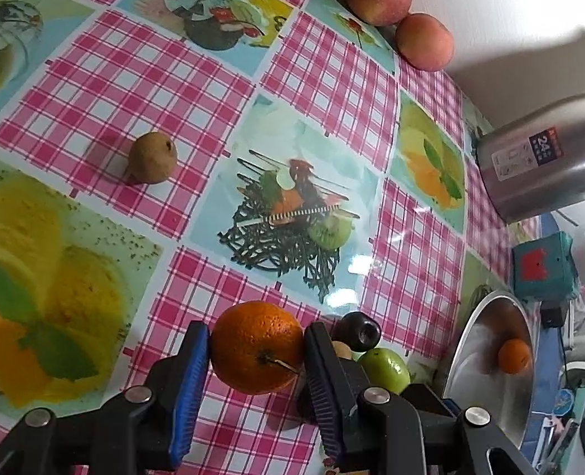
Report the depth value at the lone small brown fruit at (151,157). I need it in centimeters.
Roughly 15.0cm from the viewpoint.
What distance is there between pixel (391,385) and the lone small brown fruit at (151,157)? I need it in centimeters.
Roughly 17.7cm in a straight line.
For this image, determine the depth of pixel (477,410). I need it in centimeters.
Somewhere near 7.0cm.
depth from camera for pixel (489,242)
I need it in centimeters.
35.2cm from the camera.
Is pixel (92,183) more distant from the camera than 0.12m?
yes
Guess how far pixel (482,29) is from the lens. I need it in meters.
Maybe 0.334m.
